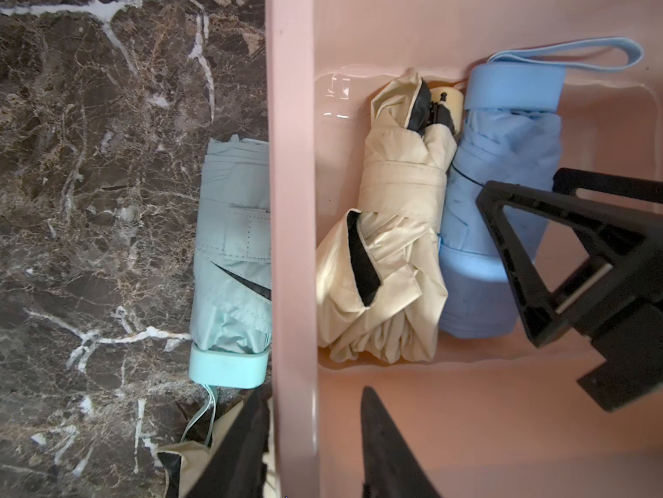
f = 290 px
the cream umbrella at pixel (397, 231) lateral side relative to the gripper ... right
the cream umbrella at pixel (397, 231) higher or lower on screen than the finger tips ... higher
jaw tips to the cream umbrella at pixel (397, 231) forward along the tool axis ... 8.8 cm
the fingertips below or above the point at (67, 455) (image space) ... above
